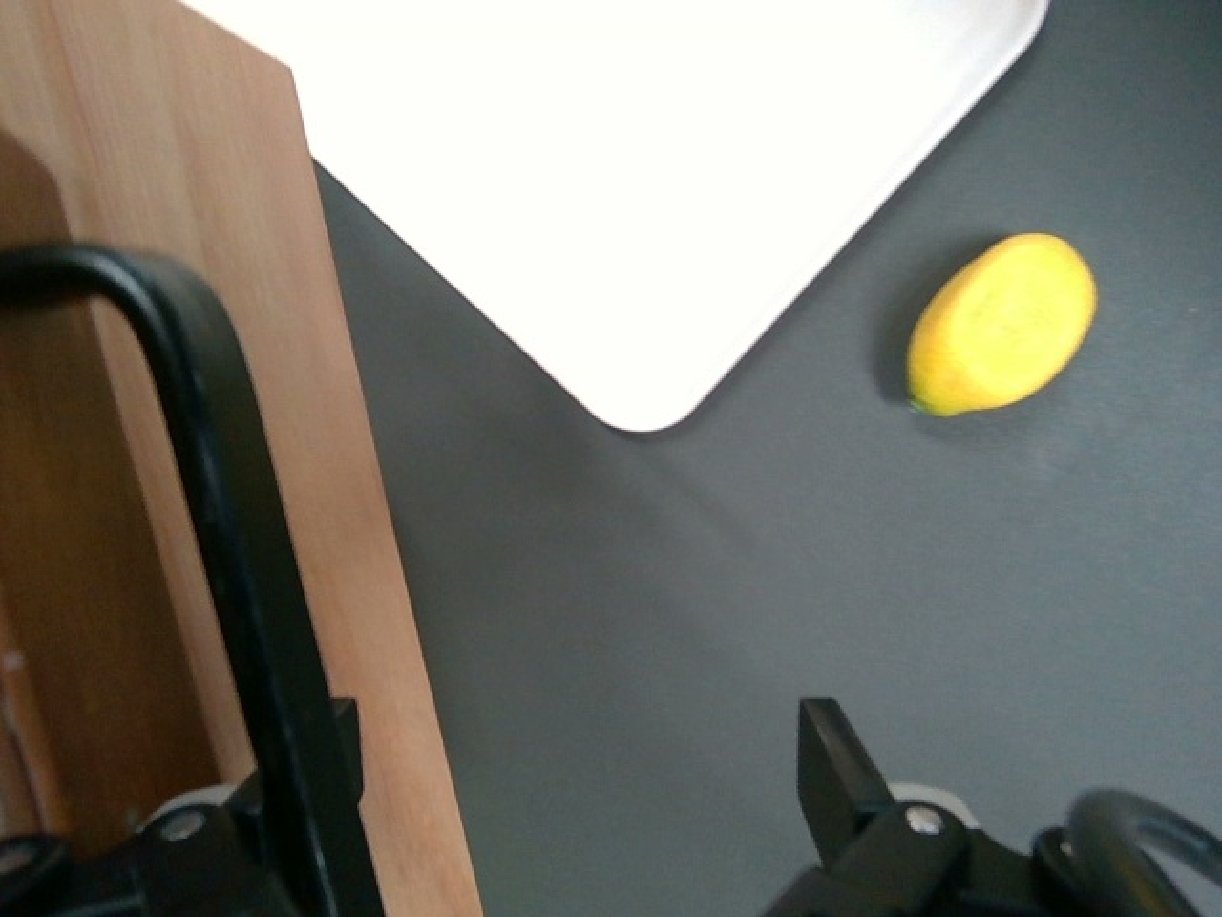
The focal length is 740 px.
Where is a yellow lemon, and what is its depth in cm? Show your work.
Pixel: (1012, 316)
Edges: (949, 282), (1047, 380)
Apparent size = √((1047 − 949)² + (380 − 282)²) = 139 px
Actual size ≈ 5.6 cm
Depth = focal length × actual size / apparent size = 740 × 5.6 / 139 = 29.8 cm
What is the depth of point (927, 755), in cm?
37.4
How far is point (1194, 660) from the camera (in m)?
0.344
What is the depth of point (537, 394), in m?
0.371
